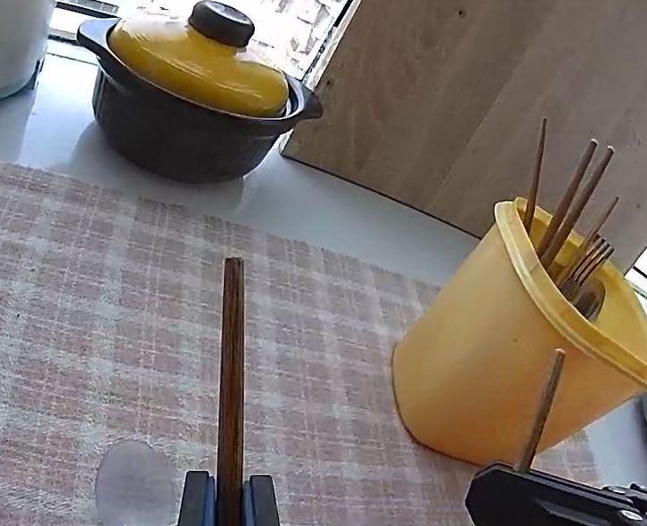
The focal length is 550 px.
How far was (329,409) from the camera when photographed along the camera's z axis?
32.1 centimetres

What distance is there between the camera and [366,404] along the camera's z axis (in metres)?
0.341

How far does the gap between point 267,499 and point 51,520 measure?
5.86 inches

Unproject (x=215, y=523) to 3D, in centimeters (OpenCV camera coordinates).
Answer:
(-2.0, 5.1, 9.9)

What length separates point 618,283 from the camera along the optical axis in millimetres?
365

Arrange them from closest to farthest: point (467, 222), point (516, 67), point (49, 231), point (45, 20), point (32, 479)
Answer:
point (32, 479), point (49, 231), point (45, 20), point (516, 67), point (467, 222)

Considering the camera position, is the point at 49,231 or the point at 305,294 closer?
the point at 49,231

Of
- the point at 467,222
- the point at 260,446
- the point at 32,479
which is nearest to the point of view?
the point at 32,479

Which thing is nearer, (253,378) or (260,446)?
(260,446)

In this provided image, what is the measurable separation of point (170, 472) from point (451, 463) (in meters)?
0.199

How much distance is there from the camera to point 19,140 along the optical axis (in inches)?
13.78

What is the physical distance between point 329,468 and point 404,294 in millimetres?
197

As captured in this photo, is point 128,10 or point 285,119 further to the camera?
point 128,10

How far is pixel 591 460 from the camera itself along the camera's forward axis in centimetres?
44.7

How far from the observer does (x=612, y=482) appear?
45.1 centimetres

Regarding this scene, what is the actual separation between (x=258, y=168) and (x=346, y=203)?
0.090 metres

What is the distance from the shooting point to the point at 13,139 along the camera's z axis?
347mm

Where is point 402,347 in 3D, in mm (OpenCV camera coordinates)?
(55, 56, 374)

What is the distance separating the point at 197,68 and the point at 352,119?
194 millimetres

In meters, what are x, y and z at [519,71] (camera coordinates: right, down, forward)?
(0.204, -0.199, 0.517)

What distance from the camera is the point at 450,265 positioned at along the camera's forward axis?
548mm

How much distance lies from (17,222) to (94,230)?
0.164 feet

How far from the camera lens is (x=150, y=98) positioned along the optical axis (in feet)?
1.127
